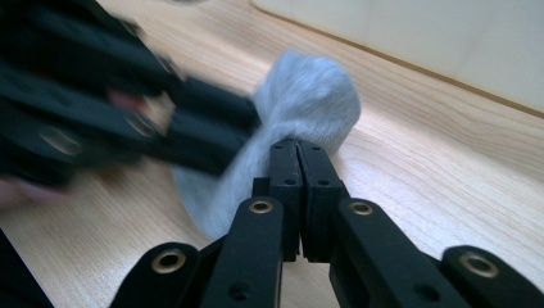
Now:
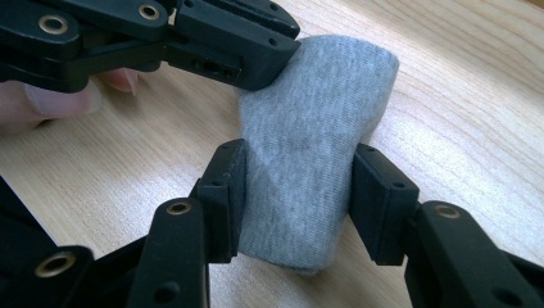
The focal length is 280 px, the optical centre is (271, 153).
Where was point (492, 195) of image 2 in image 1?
[443, 225]
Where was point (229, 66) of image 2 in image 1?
moved
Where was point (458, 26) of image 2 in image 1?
[398, 97]
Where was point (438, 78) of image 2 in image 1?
[387, 135]
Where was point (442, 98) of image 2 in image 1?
[392, 149]
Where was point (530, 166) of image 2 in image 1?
[469, 199]
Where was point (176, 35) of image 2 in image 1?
moved
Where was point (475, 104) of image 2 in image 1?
[418, 153]
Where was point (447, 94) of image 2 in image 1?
[395, 146]
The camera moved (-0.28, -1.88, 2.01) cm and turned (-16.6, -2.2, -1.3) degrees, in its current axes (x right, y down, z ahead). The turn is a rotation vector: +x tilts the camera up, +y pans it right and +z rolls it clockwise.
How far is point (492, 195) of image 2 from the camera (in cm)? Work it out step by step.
Match in image 1: (443, 225)
Lens distortion: small
Corrected for the turn = (443, 225) rotated by (16.6, 2.2, 1.3) degrees = (451, 147)
Shift in y = 147 − 195 = -48 px
Pixels from centre = 147 − 153 = -6 px
Depth = (focal length × move down − pixels from centre × move ahead) ÷ shift = (280 × (-1.88) − (-6) × 2.01) ÷ (-48) = (-526.4 − (-12.06)) ÷ (-48) = -514.34 ÷ (-48) = 10.7 cm
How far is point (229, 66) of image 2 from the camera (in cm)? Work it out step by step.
Match in image 1: it moved, so can't triangulate
Depth ≈ 9.2 cm
